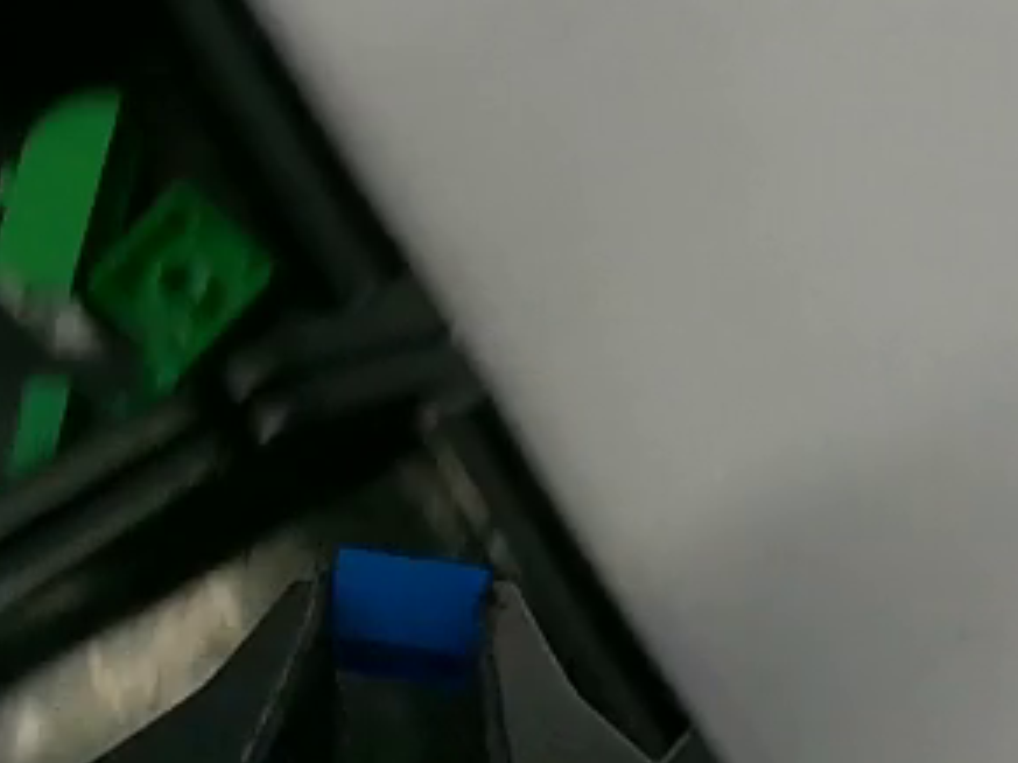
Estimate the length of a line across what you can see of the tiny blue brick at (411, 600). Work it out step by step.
Real size ≈ 1.0 cm
Edges: (409, 654), (413, 557)
Apparent size = √((413 - 409)² + (654 - 557)²) = 97 px
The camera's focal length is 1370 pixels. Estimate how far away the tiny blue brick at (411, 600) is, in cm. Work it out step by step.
Distance = focal length · real size / apparent size = 1370 · 1.0 / 97 = 14.1 cm
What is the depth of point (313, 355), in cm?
27.2
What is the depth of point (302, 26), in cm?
35.7
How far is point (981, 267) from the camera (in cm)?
35.3
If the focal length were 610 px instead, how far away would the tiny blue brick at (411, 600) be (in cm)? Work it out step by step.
Distance = focal length · real size / apparent size = 610 · 1.0 / 97 = 6.3 cm
